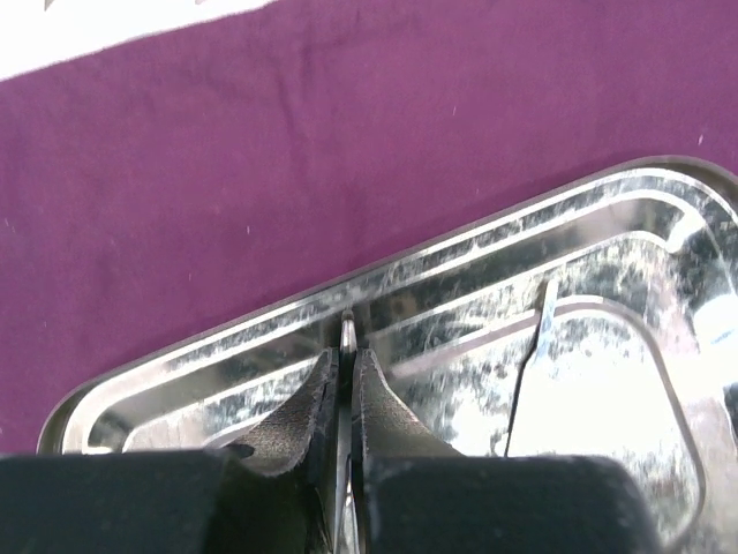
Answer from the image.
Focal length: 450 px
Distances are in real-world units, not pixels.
The distance from the point at x=645, y=267 to the point at x=709, y=72 is 0.063 m.
The distance from the camera to the point at x=578, y=212 is 0.143 m.
The distance between the camera and the point at x=46, y=432 comes out to 0.158 m.
From the lens, the point at x=709, y=72 is about 0.138 m away.
